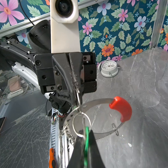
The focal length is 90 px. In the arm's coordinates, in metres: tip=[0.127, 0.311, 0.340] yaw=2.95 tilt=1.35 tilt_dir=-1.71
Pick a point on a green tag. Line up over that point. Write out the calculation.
Green tag: at (86, 131)
Where the gripper would land: (83, 134)
Gap right in the picture: about 0.005 m
Gap up in the picture: about -0.002 m
Picture right, in the arm's axes = (cos(yaw), sin(yaw)) = (cos(2.95), sin(2.95)) = (-0.982, 0.190)
Picture up, in the arm's axes = (-sin(yaw), cos(yaw)) = (-0.190, -0.982)
Move = gap right * picture right + gap up * picture up = 0.005 * (-0.982, 0.190) + (-0.002) * (-0.190, -0.982) = (-0.005, 0.003) m
New position = tip + move = (0.127, 0.311) + (-0.005, 0.003) = (0.122, 0.314) m
Length of the move = sqrt((-0.005)^2 + 0.003^2) = 0.006 m
Lined up before the move (within 0.02 m)? 0.006 < 0.02, so yes
